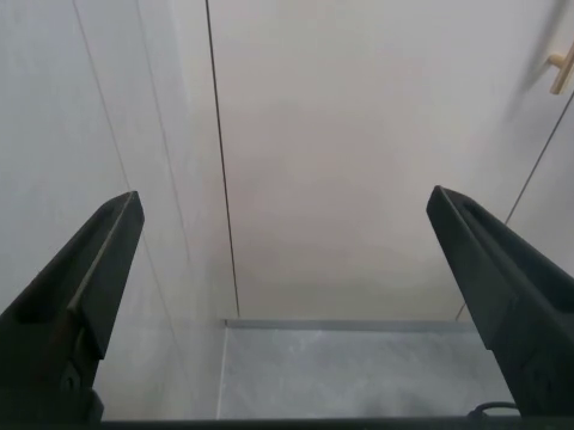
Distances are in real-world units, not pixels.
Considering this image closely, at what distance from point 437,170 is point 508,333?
0.444 metres

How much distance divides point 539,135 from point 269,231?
0.353m

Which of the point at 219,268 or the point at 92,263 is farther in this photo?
the point at 219,268

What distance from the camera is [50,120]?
171 mm

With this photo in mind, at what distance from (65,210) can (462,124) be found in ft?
1.408

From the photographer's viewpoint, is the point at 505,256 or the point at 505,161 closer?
the point at 505,256

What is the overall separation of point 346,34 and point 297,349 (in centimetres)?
59.3

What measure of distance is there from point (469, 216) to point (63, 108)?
180mm

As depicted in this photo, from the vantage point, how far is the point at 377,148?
477 mm

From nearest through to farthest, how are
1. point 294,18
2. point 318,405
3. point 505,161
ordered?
point 294,18, point 505,161, point 318,405

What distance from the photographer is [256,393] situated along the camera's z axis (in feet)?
2.333

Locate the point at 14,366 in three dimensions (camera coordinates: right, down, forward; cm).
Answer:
(-4.7, 2.6, 6.3)

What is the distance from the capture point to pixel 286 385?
2.384 ft

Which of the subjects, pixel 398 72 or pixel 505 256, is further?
pixel 398 72

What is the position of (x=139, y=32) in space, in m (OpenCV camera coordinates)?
(-0.106, -0.131, 0.272)

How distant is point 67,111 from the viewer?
0.600 feet

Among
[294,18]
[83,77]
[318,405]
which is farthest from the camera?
[318,405]

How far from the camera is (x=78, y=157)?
193mm

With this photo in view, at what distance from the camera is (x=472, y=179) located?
51.6 centimetres

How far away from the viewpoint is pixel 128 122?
0.836ft

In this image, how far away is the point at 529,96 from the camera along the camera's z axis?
17.46 inches

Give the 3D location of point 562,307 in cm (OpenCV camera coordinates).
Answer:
(5.7, 1.9, 8.4)

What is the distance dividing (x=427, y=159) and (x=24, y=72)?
1.443 ft
